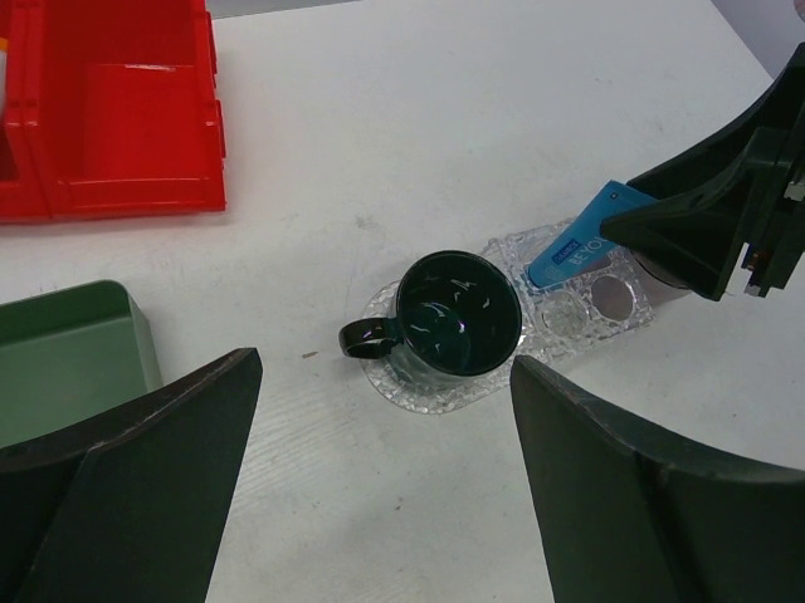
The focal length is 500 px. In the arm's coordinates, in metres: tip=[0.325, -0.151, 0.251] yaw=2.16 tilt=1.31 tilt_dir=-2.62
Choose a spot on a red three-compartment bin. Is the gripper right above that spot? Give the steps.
Red three-compartment bin: pixel (113, 126)
Going straight down, the gripper lands at: (322, 456)
Error right in the image ≈ -0.197 m
Error up in the image ≈ 0.260 m
Image right, in the arm's axes = (cos(yaw), sin(yaw)) = (cos(2.16), sin(2.16)) = (-0.556, 0.831)
Image up, in the arm's axes = (-sin(yaw), cos(yaw)) = (-0.831, -0.556)
Move = error right * image right + error up * image up = -0.197 * (-0.556, 0.831) + 0.260 * (-0.831, -0.556) = (-0.107, -0.308) m
New position = tip + move = (0.325, -0.151) + (-0.107, -0.308) = (0.218, -0.459) m
Distance to move = sqrt((-0.107)^2 + (-0.308)^2) = 0.326 m
Lined up (within 0.02 m)? 0.326 >= 0.02, so no
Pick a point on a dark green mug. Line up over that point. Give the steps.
Dark green mug: pixel (450, 327)
Going straight down, the gripper lands at: (322, 456)
Error right in the image ≈ 0.094 m
Error up in the image ≈ 0.102 m
Image right, in the arm's axes = (cos(yaw), sin(yaw)) = (cos(2.16), sin(2.16)) = (-0.556, 0.831)
Image up, in the arm's axes = (-sin(yaw), cos(yaw)) = (-0.831, -0.556)
Move = error right * image right + error up * image up = 0.094 * (-0.556, 0.831) + 0.102 * (-0.831, -0.556) = (-0.137, 0.021) m
New position = tip + move = (0.325, -0.151) + (-0.137, 0.021) = (0.188, -0.130) m
Distance to move = sqrt((-0.137)^2 + 0.021^2) = 0.139 m
Lined up before moving (within 0.02 m)? 0.139 >= 0.02, so no
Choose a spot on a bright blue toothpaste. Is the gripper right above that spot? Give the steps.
Bright blue toothpaste: pixel (580, 245)
Going straight down, the gripper lands at: (322, 456)
Error right in the image ≈ 0.164 m
Error up in the image ≈ 0.138 m
Image right, in the arm's axes = (cos(yaw), sin(yaw)) = (cos(2.16), sin(2.16)) = (-0.556, 0.831)
Image up, in the arm's axes = (-sin(yaw), cos(yaw)) = (-0.831, -0.556)
Move = error right * image right + error up * image up = 0.164 * (-0.556, 0.831) + 0.138 * (-0.831, -0.556) = (-0.206, 0.060) m
New position = tip + move = (0.325, -0.151) + (-0.206, 0.060) = (0.119, -0.091) m
Distance to move = sqrt((-0.206)^2 + 0.060^2) = 0.215 m
Lined up (within 0.02 m)? 0.215 >= 0.02, so no
